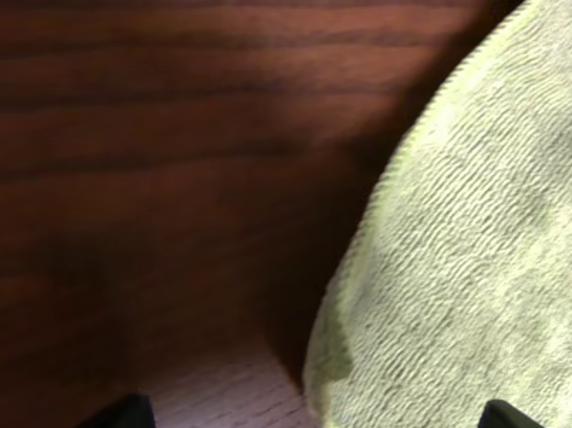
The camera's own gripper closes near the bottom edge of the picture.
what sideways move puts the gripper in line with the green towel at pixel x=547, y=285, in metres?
Right 0.081 m.

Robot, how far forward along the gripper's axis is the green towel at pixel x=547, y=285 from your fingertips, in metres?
0.066 m.

